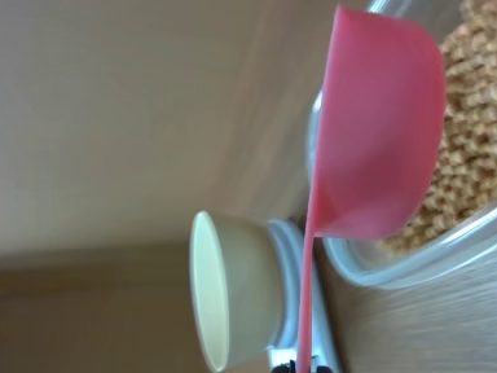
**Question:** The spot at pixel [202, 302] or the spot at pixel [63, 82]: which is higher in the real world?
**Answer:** spot at pixel [63, 82]

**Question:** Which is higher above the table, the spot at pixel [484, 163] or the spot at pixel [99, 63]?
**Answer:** spot at pixel [99, 63]

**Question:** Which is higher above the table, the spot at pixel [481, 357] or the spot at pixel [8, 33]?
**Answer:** spot at pixel [8, 33]

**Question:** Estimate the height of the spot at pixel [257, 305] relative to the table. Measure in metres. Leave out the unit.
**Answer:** 0.072

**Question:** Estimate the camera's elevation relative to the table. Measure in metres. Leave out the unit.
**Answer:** 0.185

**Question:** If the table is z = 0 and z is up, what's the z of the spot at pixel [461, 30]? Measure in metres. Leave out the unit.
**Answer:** 0.042

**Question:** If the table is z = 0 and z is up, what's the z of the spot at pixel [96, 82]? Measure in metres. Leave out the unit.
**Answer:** 0.199

